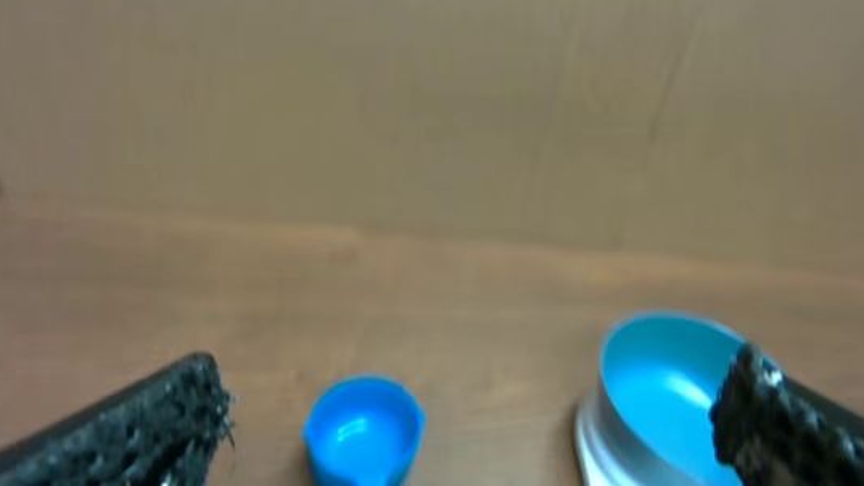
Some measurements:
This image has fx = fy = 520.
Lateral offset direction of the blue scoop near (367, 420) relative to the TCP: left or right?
left
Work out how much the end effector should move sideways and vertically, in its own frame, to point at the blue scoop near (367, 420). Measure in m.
0.099 m left, 0.300 m down
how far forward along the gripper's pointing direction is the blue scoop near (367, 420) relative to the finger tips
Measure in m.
0.249 m
